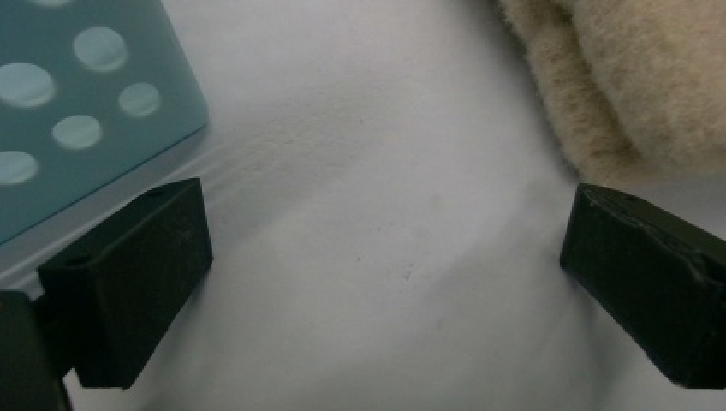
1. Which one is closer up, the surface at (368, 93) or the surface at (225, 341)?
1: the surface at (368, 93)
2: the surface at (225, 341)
2
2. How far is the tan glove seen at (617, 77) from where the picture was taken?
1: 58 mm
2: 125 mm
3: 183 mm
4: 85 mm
4
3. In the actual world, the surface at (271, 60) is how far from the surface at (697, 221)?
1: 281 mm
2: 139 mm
2
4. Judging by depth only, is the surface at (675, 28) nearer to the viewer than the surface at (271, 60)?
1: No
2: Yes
2
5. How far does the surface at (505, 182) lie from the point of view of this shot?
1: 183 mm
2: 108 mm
2
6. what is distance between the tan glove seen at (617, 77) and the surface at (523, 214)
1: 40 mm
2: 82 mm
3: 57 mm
1
